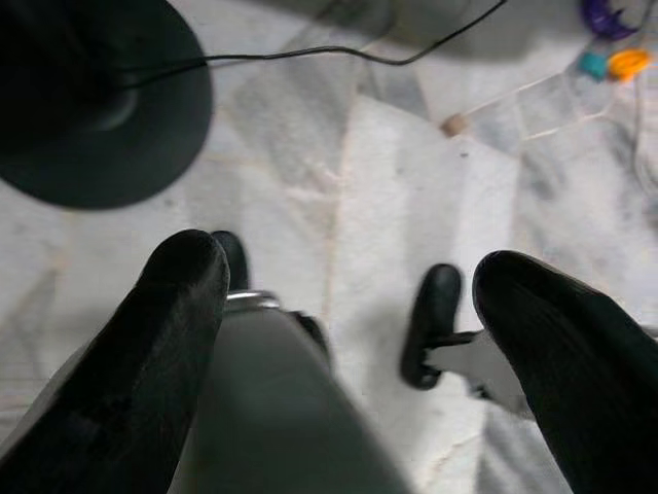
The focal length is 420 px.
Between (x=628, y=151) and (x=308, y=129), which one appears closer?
(x=308, y=129)

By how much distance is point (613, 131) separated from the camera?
71.7 centimetres

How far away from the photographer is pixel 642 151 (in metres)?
0.734

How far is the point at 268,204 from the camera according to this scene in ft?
1.930

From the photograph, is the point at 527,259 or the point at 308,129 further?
the point at 308,129

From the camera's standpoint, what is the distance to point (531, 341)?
8.1 centimetres

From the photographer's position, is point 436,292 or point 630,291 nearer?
point 436,292

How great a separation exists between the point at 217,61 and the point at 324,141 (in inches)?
7.11

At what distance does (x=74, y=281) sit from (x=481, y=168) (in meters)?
0.611

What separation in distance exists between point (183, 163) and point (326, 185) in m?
0.198

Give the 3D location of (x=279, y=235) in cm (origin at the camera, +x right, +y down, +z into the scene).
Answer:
(-7.9, -1.8, 59.4)

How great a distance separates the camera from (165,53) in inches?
20.73

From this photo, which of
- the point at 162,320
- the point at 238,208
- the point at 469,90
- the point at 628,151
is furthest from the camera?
the point at 628,151

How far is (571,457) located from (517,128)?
69.7 cm

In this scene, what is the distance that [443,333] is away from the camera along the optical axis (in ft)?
2.028

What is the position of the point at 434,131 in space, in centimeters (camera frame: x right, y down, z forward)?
(15.4, -18.0, 64.0)

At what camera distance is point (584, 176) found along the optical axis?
70.9cm

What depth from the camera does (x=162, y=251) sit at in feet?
0.293

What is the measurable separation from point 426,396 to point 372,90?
47.9 centimetres

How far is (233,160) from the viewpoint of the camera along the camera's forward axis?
0.574m

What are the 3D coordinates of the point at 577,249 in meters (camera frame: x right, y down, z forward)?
(0.418, 0.002, 0.712)

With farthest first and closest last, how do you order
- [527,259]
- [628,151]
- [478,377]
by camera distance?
[628,151] > [478,377] > [527,259]

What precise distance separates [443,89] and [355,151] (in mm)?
175
